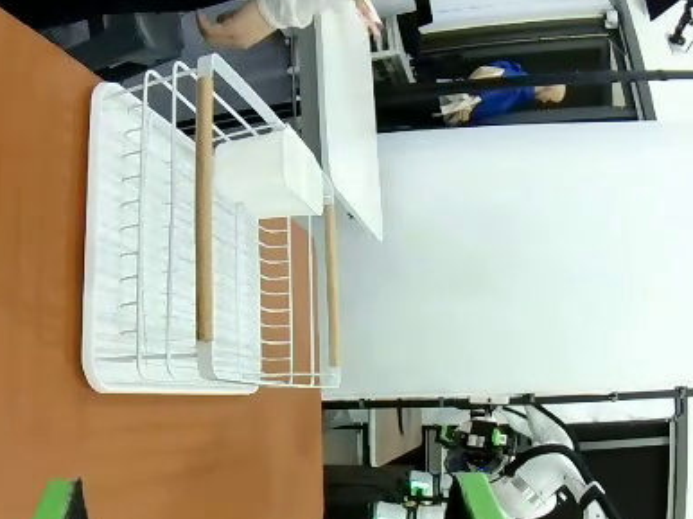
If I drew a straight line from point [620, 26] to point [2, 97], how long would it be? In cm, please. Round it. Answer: 369 cm
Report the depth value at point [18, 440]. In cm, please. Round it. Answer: 45 cm
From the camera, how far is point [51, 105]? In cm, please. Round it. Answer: 55 cm
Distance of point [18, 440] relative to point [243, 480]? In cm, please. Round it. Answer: 46 cm
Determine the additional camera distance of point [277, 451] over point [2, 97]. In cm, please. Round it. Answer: 51 cm
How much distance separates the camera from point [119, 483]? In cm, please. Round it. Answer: 57 cm
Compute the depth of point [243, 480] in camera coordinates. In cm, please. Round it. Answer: 86 cm
